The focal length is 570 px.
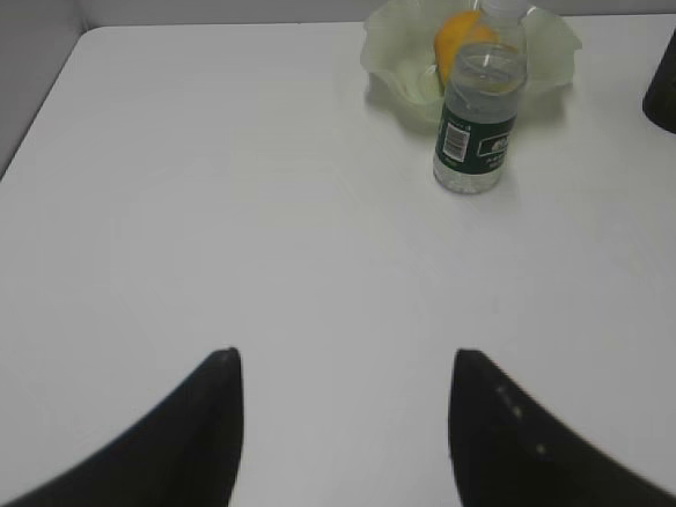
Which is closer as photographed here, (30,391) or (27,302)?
(30,391)

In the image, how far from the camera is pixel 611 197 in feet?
1.591

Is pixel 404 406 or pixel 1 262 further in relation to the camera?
pixel 1 262

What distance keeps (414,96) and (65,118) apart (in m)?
0.350

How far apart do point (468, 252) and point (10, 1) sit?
0.468m

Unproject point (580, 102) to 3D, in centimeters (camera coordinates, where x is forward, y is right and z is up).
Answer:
(57.4, 24.3, 15.2)

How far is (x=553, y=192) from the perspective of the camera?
1.603ft

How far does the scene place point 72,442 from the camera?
1.147ft

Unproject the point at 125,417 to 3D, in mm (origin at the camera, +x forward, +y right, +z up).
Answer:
(360, -133, -102)

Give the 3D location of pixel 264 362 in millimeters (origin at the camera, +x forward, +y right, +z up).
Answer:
(383, -49, -73)

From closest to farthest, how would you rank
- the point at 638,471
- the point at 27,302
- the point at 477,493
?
1. the point at 477,493
2. the point at 638,471
3. the point at 27,302

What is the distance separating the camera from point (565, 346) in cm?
39.0

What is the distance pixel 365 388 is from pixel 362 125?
0.279m

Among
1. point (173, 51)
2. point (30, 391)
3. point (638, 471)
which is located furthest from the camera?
point (173, 51)

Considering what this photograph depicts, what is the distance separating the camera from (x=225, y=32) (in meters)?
0.671

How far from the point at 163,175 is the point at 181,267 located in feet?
0.370

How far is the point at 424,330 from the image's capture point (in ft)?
1.310

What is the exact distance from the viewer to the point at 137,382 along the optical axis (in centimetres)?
37.5

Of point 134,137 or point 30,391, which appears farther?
point 134,137

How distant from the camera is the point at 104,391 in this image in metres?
0.371

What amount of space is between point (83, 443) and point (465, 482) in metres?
0.307

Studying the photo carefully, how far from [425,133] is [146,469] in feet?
1.646

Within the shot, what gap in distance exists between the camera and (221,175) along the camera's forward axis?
1.664ft
